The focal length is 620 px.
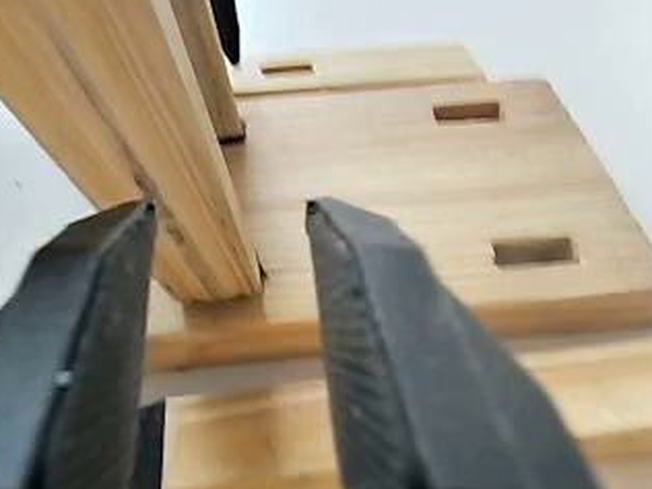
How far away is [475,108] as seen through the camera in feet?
1.067

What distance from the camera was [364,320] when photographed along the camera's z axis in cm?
7.1

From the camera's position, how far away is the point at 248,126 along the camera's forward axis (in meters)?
0.310

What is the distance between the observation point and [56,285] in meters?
0.070

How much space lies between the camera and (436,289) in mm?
74

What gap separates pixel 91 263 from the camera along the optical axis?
7.4 cm

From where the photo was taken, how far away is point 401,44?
386 mm

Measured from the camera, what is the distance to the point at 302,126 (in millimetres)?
312
